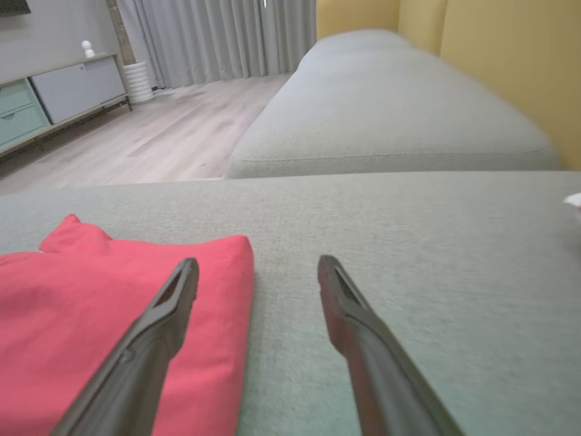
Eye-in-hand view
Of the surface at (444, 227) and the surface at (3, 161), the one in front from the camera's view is the surface at (444, 227).
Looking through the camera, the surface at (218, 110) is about 230 cm away.
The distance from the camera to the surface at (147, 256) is 20 cm.
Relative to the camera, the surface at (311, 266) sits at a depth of 22 cm.
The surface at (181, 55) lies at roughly 342 cm from the camera.
